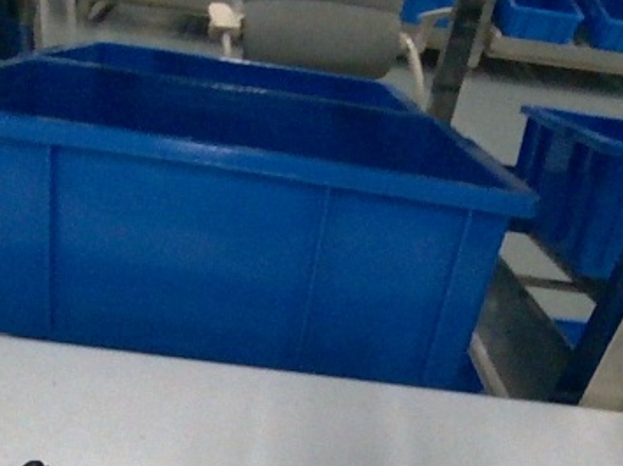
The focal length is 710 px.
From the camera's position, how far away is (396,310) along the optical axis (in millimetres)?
534

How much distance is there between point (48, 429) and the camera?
15.60 inches

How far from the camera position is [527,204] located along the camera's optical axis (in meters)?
0.492

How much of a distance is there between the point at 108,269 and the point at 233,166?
4.90 inches

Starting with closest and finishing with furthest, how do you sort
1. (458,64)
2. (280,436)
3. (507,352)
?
(280,436) < (507,352) < (458,64)

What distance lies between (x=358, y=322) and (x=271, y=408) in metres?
0.123

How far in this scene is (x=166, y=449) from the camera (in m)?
0.396

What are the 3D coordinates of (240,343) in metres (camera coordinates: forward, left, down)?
(0.537, 0.054, 0.085)

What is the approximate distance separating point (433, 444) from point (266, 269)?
0.566 feet

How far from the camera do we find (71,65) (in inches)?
32.00

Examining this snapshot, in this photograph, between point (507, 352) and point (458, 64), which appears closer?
point (507, 352)

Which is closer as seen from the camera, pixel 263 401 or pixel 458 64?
pixel 263 401

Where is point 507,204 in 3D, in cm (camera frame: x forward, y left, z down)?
(49.1, -13.3, -1.8)

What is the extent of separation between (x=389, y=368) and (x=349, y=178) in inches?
6.37

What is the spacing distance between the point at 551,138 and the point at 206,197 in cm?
68.8

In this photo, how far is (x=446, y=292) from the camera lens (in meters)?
0.528

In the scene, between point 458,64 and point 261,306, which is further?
point 458,64

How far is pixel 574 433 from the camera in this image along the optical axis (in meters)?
0.456

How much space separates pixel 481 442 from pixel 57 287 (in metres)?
0.319

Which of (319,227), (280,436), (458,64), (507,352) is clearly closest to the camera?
(280,436)

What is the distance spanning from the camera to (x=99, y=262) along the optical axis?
0.512 meters

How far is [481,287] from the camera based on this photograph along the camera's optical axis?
1.739 feet

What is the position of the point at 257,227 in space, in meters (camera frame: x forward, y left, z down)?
(0.505, 0.037, -0.003)
